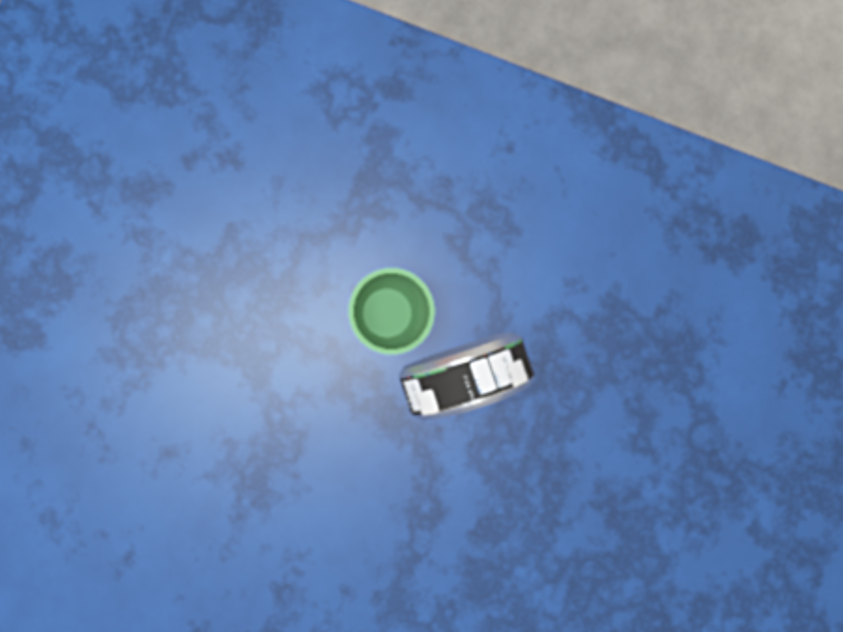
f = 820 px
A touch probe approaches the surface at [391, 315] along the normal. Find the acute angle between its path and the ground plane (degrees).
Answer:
Approx. 90°.
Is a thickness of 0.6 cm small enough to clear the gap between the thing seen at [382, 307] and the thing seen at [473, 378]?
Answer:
Yes.
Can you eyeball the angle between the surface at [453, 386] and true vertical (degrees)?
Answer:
Approx. 69°.
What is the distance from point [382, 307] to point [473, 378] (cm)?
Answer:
Approx. 10.7 cm.
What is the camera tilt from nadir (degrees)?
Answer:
Approx. 6°.
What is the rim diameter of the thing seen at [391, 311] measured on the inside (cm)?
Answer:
Approx. 5.0 cm.
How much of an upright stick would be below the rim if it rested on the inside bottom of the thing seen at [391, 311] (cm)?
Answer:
Approx. 4.6 cm.
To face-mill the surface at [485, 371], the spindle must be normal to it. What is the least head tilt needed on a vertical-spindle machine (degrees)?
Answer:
Approx. 9°.
